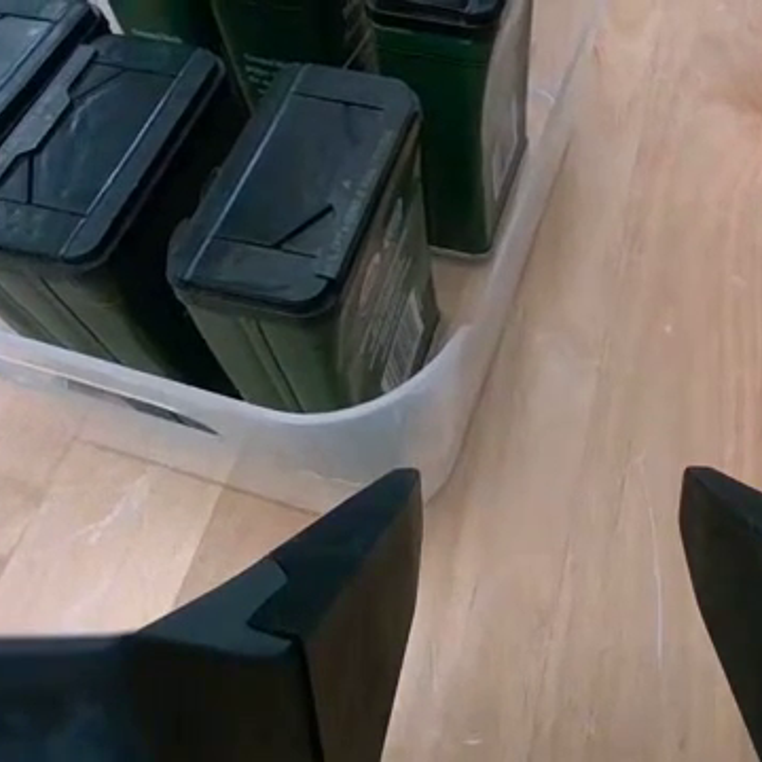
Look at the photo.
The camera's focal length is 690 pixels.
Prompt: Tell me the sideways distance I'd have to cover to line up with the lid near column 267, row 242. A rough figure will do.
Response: left by 0.05 m

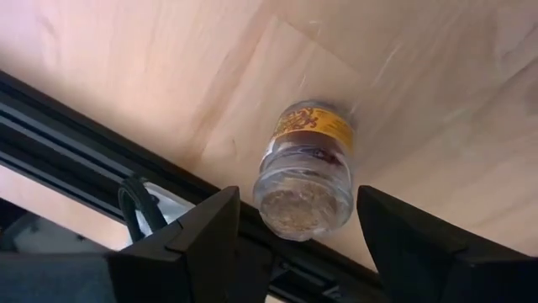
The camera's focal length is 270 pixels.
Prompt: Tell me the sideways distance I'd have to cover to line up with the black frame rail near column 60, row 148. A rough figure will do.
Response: left by 0.14 m

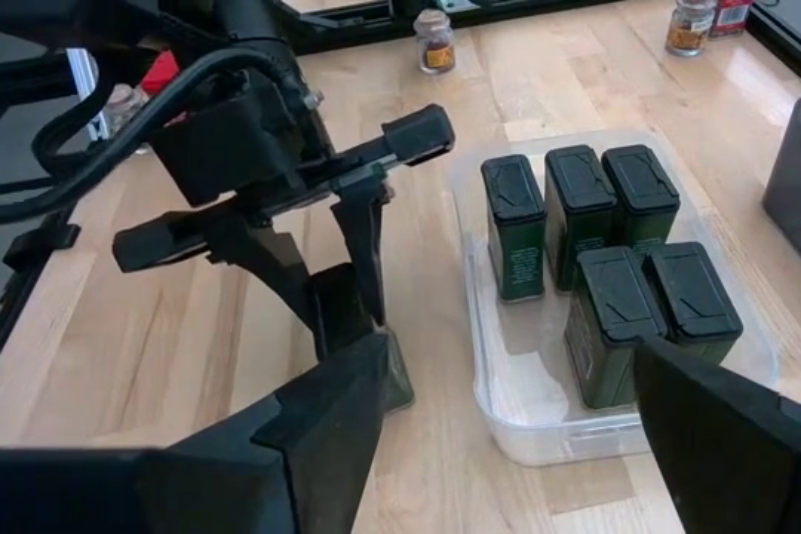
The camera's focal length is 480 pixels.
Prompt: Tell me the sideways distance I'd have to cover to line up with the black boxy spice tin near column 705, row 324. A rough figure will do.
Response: right by 0.10 m

